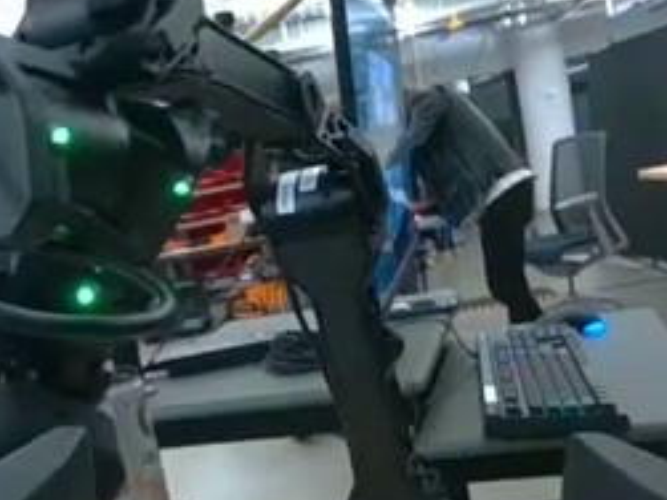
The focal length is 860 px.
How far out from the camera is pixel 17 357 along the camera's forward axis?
0.351m

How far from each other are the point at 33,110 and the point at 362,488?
1.459 feet

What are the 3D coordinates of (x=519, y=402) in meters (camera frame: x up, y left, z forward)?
(-0.180, -0.214, 1.020)

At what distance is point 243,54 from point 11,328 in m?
0.183

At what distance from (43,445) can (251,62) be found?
1.206ft

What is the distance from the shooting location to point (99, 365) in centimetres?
36.8

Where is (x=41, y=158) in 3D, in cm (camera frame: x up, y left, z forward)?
(3.2, 10.1, 29.2)

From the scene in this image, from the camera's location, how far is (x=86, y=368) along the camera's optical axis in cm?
36.3

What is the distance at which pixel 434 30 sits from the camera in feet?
17.070

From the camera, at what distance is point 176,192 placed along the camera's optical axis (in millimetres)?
363

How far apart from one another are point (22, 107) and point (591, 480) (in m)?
0.245

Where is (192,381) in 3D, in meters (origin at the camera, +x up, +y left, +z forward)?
(-0.188, 0.203, 1.207)

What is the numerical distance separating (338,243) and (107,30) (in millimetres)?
269

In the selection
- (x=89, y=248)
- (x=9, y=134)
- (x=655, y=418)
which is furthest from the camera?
(x=655, y=418)

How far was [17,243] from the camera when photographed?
0.311 m

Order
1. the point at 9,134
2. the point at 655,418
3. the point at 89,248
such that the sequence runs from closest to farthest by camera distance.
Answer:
the point at 9,134 → the point at 89,248 → the point at 655,418

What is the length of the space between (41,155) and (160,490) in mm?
338

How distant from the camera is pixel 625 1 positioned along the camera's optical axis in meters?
5.111

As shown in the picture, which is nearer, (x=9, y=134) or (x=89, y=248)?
(x=9, y=134)

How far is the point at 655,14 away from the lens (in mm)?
5123

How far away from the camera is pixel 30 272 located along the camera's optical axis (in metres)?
0.342
